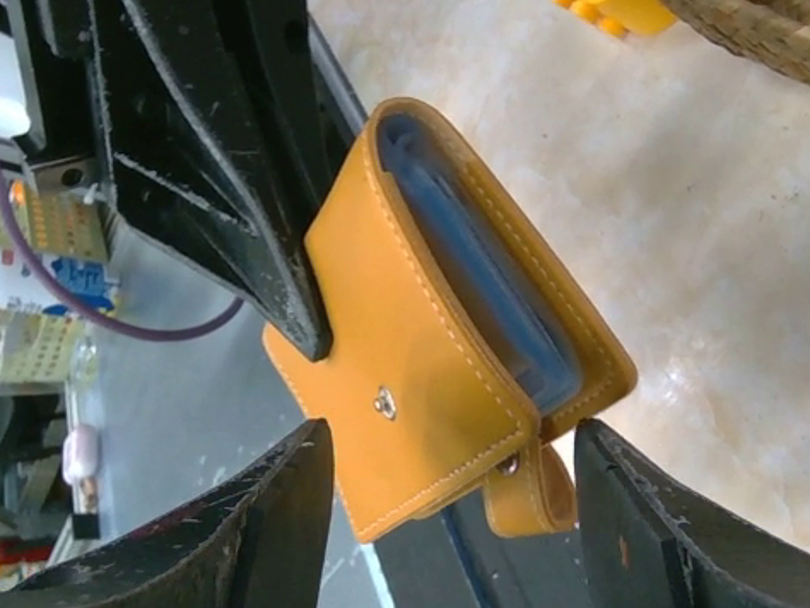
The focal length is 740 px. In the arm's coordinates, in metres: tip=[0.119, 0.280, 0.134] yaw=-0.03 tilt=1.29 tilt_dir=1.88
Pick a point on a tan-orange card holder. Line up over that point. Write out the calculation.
Tan-orange card holder: at (426, 405)
Going straight down, the gripper lands at: (455, 435)
Offset right in the image ≈ -0.008 m
Offset up in the image ≈ 0.007 m
Image right, in the arm's axes = (cos(yaw), sin(yaw)) = (cos(-0.03), sin(-0.03)) = (1.000, -0.030)
Image up, in the arm's axes = (-sin(yaw), cos(yaw)) = (0.030, 1.000)
Move = offset right × image right + offset up × image up = -0.008 × (1.000, -0.030) + 0.007 × (0.030, 1.000) = (-0.008, 0.007) m
Goal = tip + move = (0.119, 0.280) + (-0.008, 0.007) = (0.111, 0.287) m
Distance to move = √((-0.008)² + 0.007²) = 0.011 m
Lined up to begin with (within 0.02 m)? 0.011 < 0.02, so yes
